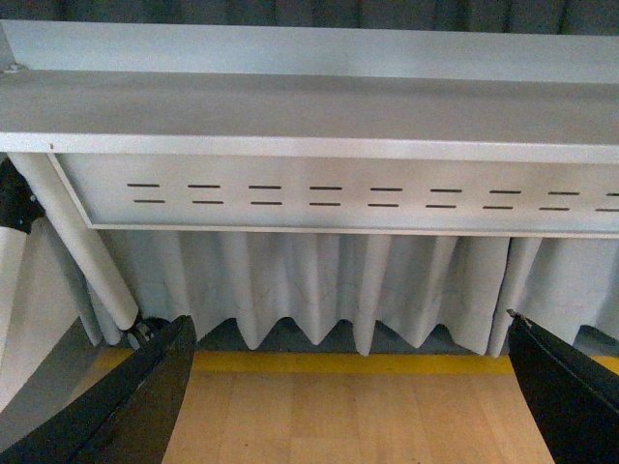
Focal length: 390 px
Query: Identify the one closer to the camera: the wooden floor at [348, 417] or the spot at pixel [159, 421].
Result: spot at pixel [159, 421]
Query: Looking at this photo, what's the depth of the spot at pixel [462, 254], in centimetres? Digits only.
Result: 72.4
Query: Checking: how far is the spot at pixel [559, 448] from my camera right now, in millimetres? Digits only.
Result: 80
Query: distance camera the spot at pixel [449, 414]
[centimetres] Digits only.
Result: 69.9
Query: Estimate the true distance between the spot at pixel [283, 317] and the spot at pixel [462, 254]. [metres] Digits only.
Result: 0.391
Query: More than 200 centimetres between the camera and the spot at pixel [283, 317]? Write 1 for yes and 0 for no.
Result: 0
